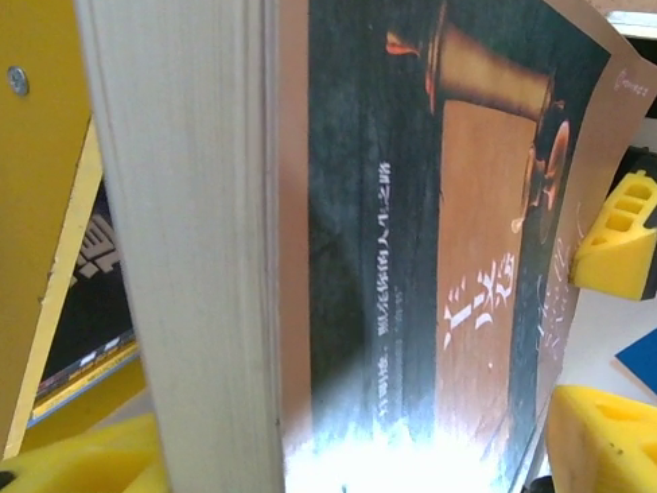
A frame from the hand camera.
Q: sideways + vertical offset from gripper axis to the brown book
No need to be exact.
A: left: 0 inches, then up: 2 inches
